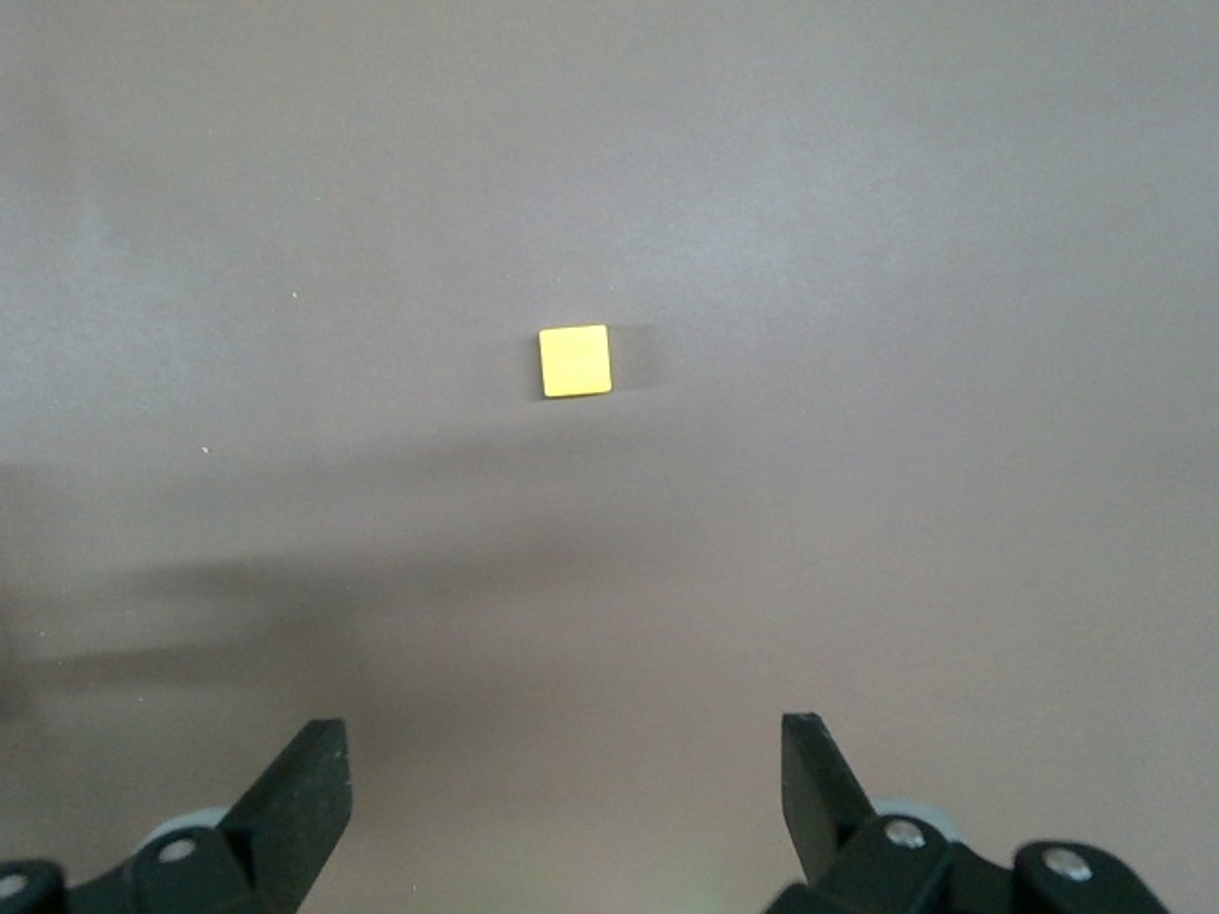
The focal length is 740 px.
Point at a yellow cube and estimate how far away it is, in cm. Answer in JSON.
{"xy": [574, 351], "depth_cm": 55.3}
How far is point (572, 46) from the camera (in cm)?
55.5
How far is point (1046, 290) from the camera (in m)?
0.58
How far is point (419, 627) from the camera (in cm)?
63.7
